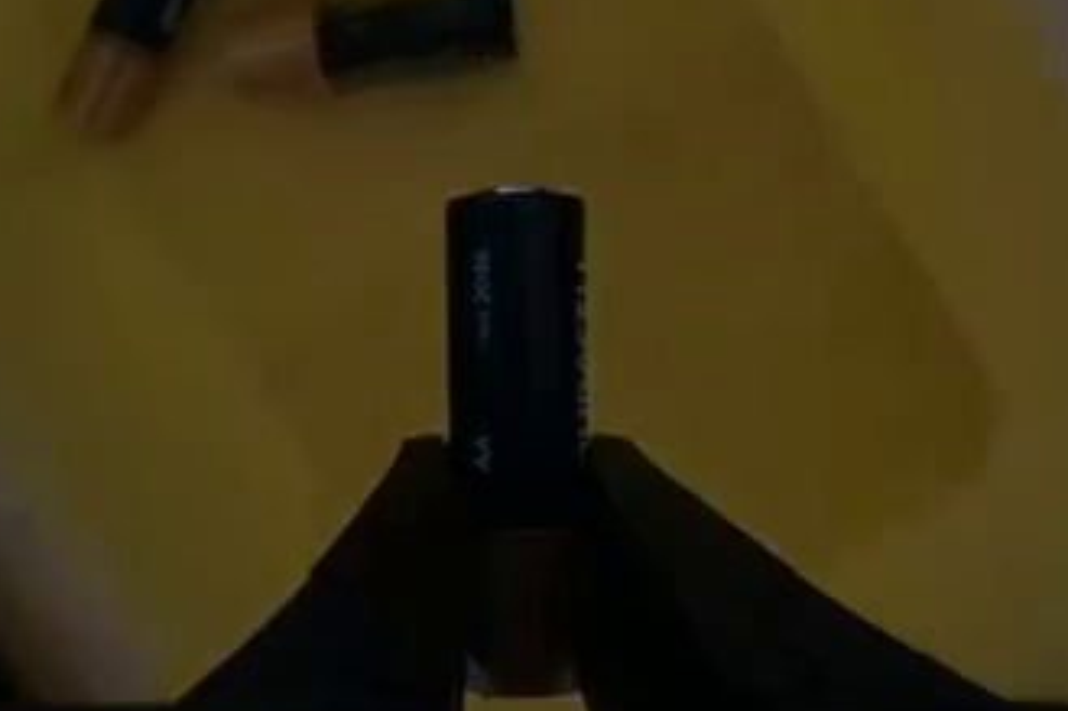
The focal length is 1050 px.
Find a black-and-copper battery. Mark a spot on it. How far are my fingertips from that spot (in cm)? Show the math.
Where the fingertips would meet: at (520, 492), depth ≈ 11.0 cm
Black-and-copper battery: at (514, 228), depth ≈ 9.6 cm
Ahead = object depth − fingertip depth = 9.6 − 11.0 = -1.4 cm
Right of the fingertips ≈ -0.2 cm
Down from the fingertips ≈ -2.6 cm
Straight-line distance = √(ahead² + right² + down²) = √((-1.4)² + (-0.2)² + (-2.6)²) = 3.0 cm
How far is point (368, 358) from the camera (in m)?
0.190
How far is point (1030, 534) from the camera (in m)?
0.183
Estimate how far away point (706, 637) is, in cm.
6.6
